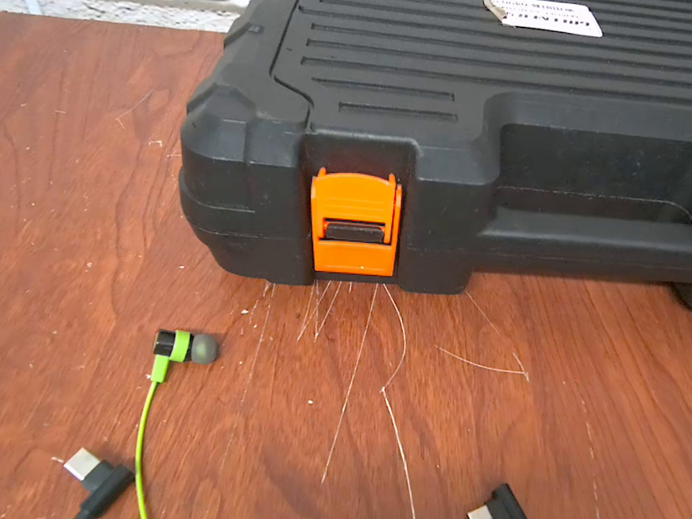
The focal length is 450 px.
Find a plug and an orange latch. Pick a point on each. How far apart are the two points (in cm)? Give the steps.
Plug: pixel (106, 479), depth ≈ 15.2 cm
Orange latch: pixel (353, 201), depth ≈ 17.3 cm
Gap in the image plane ≈ 12.2 cm
Depth gap = 17.3 − 15.2 = 2.1 cm
Distance = √(gap in the image plane² + depth gap²) = √(12.2² + 2.1²) = 12.4 cm
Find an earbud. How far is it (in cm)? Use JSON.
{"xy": [178, 344], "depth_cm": 18.1}
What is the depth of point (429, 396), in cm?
18.9
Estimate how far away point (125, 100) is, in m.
0.30
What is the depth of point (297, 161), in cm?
16.0
